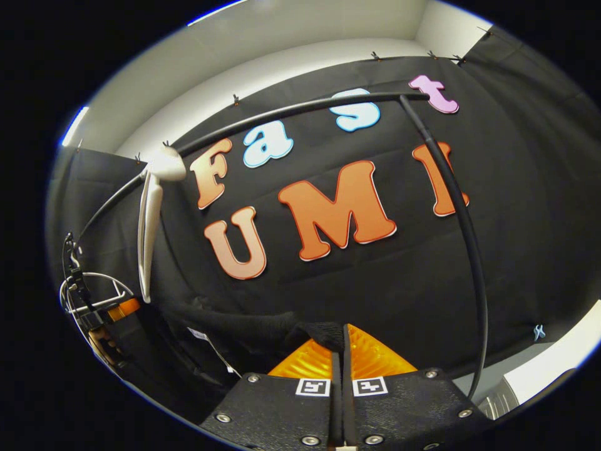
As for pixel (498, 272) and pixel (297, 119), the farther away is pixel (297, 119).
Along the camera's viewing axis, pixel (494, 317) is 47.7cm out.
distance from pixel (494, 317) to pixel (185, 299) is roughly 155.0cm
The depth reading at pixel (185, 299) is 88.2cm.
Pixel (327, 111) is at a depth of 74.7cm.
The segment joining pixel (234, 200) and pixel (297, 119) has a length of 49.8cm.
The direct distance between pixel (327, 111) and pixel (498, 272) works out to 108.8cm.
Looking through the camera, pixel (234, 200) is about 84.8cm away.
